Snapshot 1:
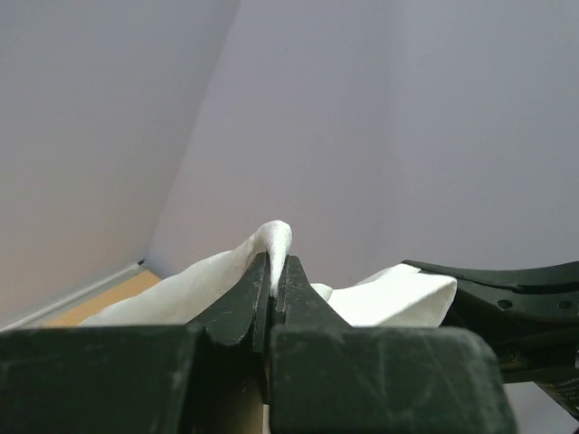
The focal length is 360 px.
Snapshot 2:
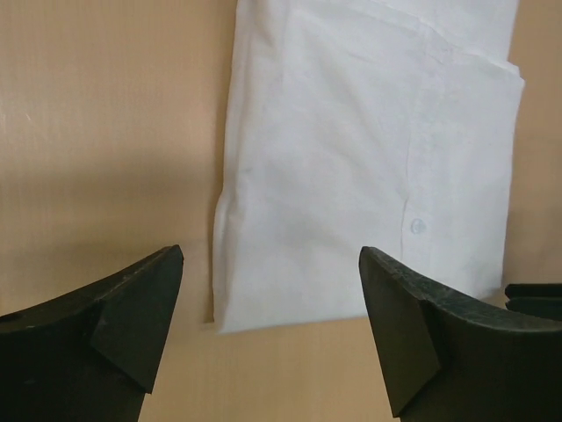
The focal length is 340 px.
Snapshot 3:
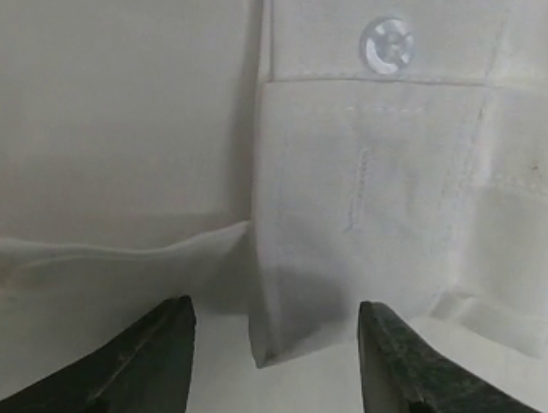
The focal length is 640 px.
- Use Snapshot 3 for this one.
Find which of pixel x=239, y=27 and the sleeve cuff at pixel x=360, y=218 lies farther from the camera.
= sleeve cuff at pixel x=360, y=218
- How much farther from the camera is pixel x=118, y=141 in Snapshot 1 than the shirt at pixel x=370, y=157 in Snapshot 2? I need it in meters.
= 0.361
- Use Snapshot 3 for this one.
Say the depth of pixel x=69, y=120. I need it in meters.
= 0.122
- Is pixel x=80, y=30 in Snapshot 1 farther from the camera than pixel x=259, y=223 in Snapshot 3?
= Yes
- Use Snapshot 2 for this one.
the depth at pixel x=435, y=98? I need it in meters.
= 0.262
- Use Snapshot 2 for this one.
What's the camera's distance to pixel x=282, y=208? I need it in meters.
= 0.218
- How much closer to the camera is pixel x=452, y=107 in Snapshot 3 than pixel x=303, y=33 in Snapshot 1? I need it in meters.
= 0.514
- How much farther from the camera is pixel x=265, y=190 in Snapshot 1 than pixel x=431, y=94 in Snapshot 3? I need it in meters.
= 0.634
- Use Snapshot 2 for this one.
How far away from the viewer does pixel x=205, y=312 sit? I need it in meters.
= 0.210
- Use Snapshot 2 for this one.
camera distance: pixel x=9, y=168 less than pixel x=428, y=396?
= No
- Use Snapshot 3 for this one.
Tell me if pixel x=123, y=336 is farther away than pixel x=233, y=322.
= No
